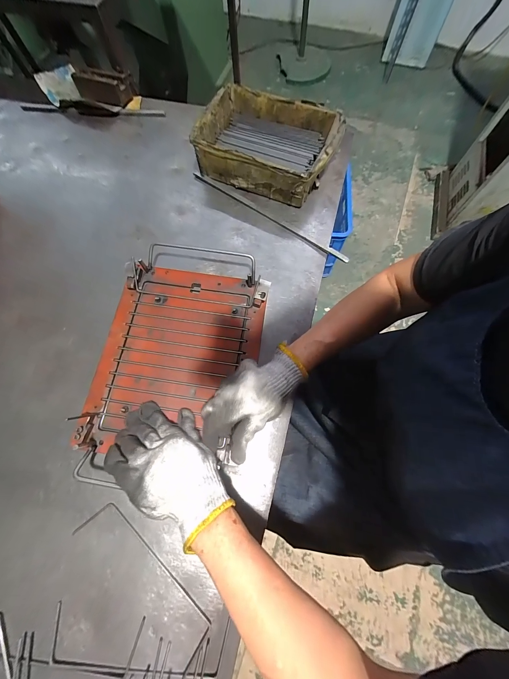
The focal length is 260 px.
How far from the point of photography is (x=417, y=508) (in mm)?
232

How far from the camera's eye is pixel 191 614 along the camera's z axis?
31.6 cm

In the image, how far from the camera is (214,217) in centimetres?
49.9

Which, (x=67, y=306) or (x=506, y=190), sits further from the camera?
(x=506, y=190)

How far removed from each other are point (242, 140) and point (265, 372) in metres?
0.500

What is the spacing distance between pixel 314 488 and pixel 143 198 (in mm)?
631

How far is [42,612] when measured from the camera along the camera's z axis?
0.314 meters

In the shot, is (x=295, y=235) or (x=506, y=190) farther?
(x=506, y=190)

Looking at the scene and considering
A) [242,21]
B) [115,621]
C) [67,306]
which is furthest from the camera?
[242,21]

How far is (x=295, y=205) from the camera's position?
49.9 cm

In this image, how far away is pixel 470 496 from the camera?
0.189 meters

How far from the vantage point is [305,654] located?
0.648 feet

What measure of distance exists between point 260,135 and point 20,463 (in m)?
0.710

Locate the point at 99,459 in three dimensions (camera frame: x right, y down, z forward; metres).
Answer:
(-0.224, 0.173, 0.369)

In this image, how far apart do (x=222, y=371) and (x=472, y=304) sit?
30.9 cm

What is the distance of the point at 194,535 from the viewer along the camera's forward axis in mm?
256

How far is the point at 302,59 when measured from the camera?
5.970 feet

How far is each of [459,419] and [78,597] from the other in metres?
0.478

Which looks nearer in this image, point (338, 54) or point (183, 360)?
point (183, 360)

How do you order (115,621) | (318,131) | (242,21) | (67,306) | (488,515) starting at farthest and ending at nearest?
(242,21), (318,131), (67,306), (115,621), (488,515)

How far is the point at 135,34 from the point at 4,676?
2.182 m

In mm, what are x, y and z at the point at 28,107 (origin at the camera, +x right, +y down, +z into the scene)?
(-535, -549, 606)

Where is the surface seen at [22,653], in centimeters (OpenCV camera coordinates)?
(-27.4, 37.2, 30.2)
